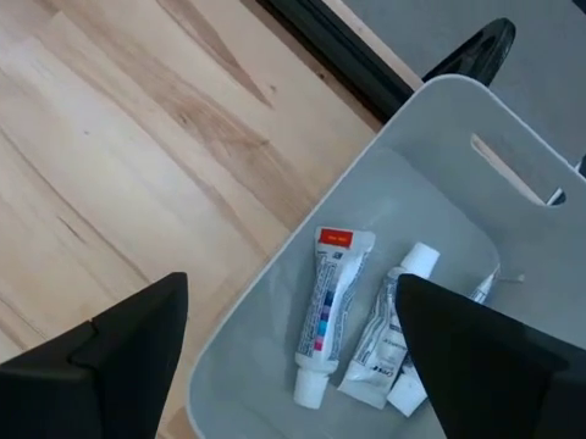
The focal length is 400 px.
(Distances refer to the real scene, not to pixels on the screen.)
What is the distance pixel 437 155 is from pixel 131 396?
0.22 metres

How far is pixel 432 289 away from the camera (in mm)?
93

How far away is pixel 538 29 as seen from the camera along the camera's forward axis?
1421 millimetres

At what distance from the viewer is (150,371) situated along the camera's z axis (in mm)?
76

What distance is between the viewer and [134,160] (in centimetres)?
22.6

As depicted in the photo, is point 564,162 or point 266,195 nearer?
point 564,162

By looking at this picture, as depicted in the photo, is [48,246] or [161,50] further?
[161,50]

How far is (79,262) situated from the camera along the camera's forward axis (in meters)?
0.21

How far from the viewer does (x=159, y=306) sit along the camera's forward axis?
0.264ft

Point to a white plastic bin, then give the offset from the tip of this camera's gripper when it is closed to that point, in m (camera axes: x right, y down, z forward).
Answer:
(548, 304), offset (0.138, 0.027, 0.117)

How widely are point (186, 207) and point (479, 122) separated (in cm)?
16.3

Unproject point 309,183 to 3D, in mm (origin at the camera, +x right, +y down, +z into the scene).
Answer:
(10, -23, 252)

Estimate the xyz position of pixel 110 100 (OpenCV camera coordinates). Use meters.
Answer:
(-0.109, -0.071, 0.227)

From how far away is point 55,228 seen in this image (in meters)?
0.21

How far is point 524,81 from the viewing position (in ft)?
4.53

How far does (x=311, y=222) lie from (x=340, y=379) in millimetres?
96

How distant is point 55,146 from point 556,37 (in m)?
1.70
